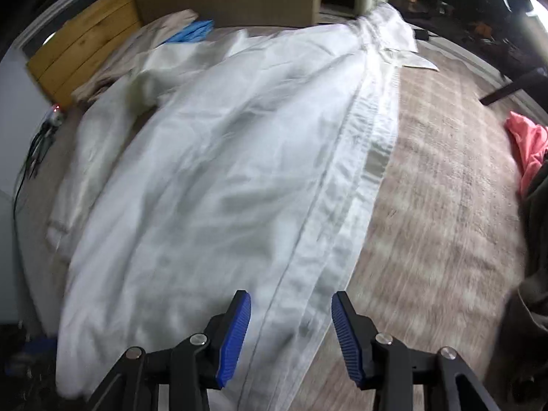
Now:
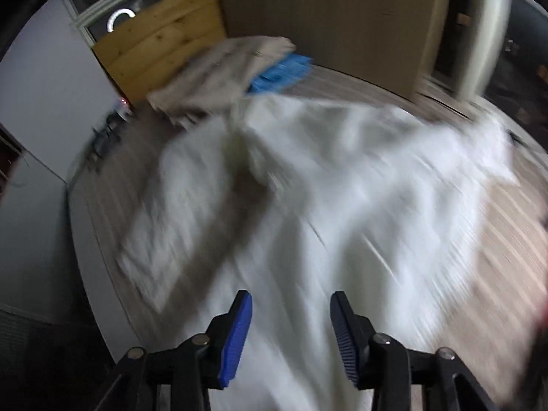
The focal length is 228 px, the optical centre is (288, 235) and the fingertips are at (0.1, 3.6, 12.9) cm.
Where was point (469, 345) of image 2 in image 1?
[442, 216]
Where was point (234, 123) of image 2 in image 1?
[134, 74]
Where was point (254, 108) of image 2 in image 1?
[151, 57]
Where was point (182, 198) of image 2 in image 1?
[92, 150]
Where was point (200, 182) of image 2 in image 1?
[106, 131]
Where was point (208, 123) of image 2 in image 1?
[114, 83]
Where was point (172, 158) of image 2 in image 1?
[86, 123]
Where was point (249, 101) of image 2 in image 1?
[147, 54]
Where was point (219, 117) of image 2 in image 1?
[123, 75]
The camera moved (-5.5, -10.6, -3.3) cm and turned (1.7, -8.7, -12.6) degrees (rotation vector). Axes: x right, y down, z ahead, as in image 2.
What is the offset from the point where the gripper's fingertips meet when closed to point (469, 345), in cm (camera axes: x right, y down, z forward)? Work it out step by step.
In image 1: (442, 216)
Lens distortion: too large to triangulate
Depth ≈ 16.8 cm
Right of the camera ≈ 19.8 cm
Down from the camera ≈ 12.0 cm
From the fingertips = (right, down, depth) - fingertips = (19.8, 12.0, 16.8) - (0.1, 3.6, 12.9) = (19.7, 8.4, 3.9) cm
Would closing now pinch that exact spot? no
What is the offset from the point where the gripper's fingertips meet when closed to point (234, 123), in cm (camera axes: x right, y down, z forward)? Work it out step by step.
In image 1: (134, 74)
Lens distortion: too large to triangulate
Depth ≈ 25.9 cm
Right of the camera ≈ -6.8 cm
Down from the camera ≈ -14.3 cm
From the fingertips = (right, down, depth) - fingertips = (-6.8, -14.3, 25.9) - (0.1, 3.6, 12.9) = (-6.9, -17.9, 13.0) cm
Would closing now pinch that exact spot? no
